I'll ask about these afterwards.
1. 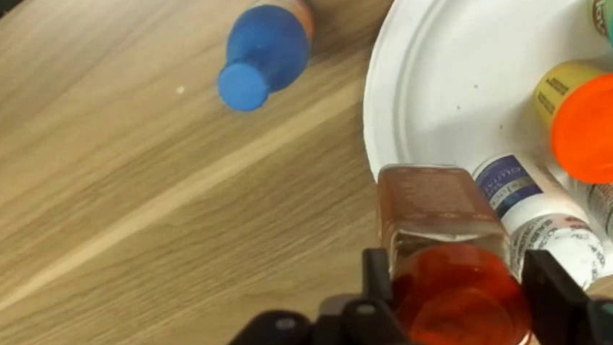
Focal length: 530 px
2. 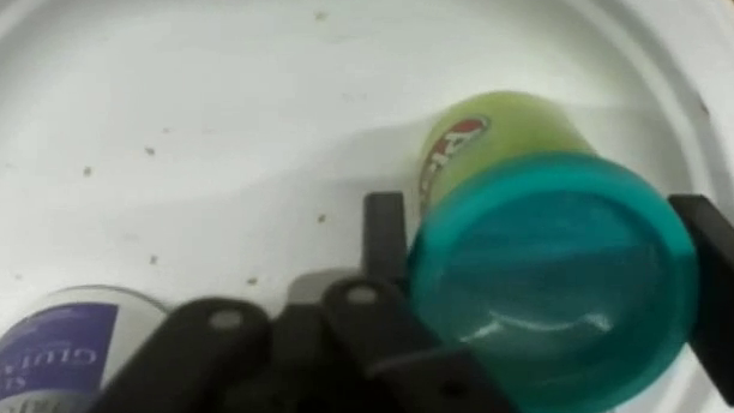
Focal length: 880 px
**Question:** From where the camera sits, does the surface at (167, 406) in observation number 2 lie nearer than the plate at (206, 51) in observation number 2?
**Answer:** yes

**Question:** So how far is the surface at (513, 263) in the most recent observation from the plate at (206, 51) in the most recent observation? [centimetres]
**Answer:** The surface at (513, 263) in the most recent observation and the plate at (206, 51) in the most recent observation sit about 7.8 cm from each other.

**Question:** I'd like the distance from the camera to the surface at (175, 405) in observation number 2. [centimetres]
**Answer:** The surface at (175, 405) in observation number 2 has a depth from the camera of 10.2 cm.

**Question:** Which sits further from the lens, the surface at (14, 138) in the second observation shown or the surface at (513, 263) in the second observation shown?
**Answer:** Between the surface at (513, 263) in the second observation shown and the surface at (14, 138) in the second observation shown, the object deeper in the scene is the surface at (14, 138) in the second observation shown.

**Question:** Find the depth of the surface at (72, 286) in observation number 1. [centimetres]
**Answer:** The distance between the camera and the surface at (72, 286) in observation number 1 comes out to 36.6 cm.

